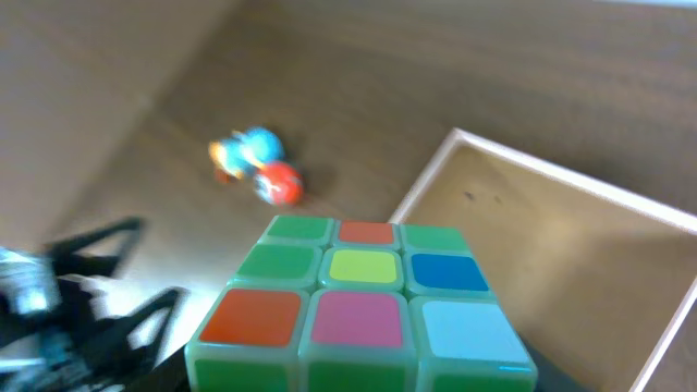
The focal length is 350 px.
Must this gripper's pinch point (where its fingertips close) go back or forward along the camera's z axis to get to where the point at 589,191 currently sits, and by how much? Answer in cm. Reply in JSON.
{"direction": "forward", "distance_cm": 16.0}

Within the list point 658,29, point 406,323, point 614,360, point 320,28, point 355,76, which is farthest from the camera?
point 320,28

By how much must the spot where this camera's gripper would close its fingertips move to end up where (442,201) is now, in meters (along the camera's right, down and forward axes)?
(0.093, -0.028, 0.241)

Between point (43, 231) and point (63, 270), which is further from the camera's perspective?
point (43, 231)

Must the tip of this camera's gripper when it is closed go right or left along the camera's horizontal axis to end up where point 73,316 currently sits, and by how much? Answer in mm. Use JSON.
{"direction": "left", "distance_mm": 216}

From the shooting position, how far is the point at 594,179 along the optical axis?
34.9 cm

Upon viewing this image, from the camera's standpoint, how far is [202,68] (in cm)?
77.9

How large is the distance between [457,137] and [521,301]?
0.164 metres

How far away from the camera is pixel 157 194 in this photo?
652mm

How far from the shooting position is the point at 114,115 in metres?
0.788

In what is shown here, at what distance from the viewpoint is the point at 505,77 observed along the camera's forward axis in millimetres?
442

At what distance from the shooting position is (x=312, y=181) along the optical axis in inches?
19.86

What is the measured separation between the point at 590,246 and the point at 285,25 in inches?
25.52

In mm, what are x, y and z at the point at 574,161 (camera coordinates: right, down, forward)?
(238, -34, 364)

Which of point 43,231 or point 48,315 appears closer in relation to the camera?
point 48,315

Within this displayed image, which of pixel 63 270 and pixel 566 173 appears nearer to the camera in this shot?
pixel 566 173

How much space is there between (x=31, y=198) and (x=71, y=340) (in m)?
0.682

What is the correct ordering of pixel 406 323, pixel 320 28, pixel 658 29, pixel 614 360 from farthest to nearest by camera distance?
pixel 320 28 > pixel 658 29 > pixel 614 360 > pixel 406 323

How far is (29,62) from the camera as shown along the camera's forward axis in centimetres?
67.0

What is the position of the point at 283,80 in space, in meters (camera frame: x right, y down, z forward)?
(-0.111, -0.206, 0.633)

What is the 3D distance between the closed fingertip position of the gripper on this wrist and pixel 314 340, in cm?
3.7

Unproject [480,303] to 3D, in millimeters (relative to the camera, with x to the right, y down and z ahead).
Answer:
(27, 22, 70)

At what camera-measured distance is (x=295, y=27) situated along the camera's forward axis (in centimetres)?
69.0

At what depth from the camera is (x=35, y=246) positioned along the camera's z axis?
2.616ft

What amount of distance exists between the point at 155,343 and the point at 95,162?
2.278 feet

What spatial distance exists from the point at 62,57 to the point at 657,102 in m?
0.960

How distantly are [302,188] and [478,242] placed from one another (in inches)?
9.83
